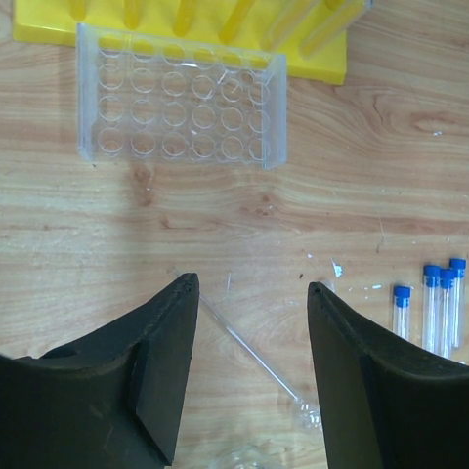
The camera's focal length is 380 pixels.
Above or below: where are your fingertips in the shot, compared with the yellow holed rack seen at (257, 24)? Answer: Below.
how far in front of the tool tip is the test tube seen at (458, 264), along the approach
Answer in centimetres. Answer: 12.7 cm.
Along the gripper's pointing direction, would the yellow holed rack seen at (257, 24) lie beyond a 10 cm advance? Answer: Yes.
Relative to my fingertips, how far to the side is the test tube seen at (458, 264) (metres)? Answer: 0.186 m to the right.
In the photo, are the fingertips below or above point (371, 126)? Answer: Below.
